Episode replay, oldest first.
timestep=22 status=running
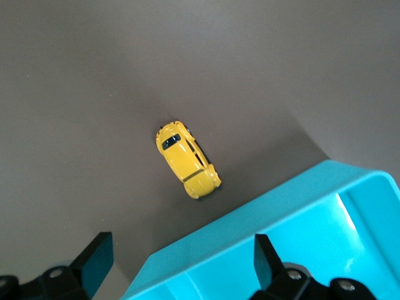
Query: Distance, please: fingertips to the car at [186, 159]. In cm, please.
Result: 14.5 centimeters
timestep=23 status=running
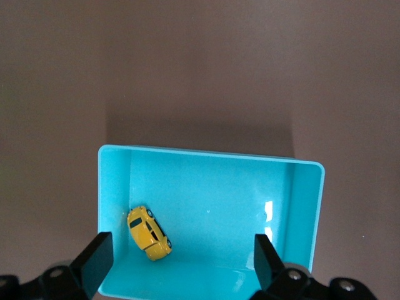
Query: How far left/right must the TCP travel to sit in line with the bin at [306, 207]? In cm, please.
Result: 17.6 centimeters to the right
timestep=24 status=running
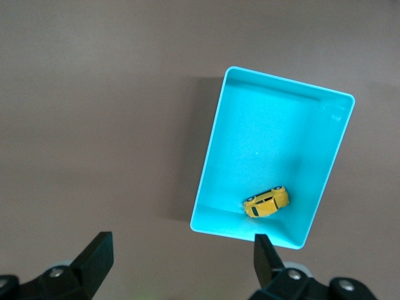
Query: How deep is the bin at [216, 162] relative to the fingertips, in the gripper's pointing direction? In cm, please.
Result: 38.8 centimeters
